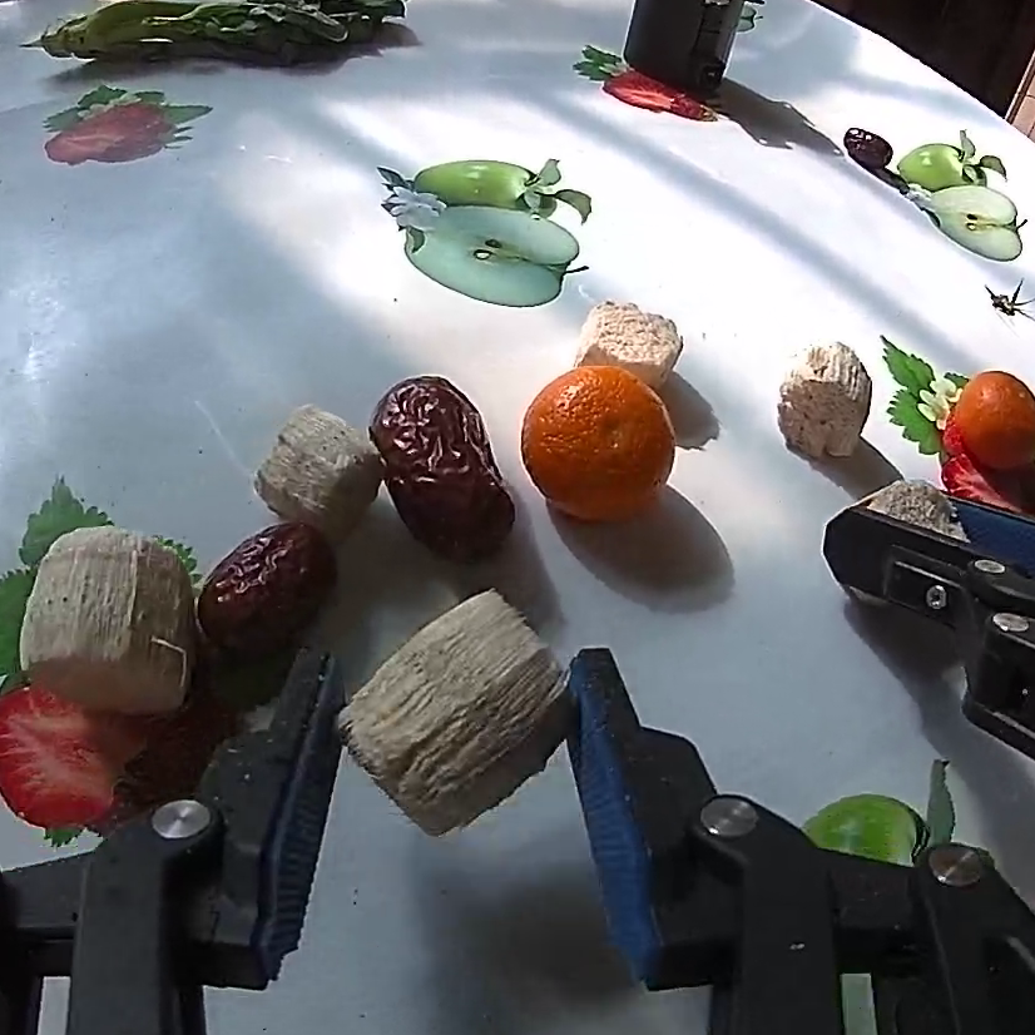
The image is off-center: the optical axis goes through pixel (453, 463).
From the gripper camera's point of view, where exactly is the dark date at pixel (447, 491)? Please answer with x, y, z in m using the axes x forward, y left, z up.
(0.163, 0.002, -0.005)
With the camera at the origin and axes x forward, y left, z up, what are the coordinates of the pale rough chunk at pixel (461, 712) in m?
(0.108, -0.001, -0.035)
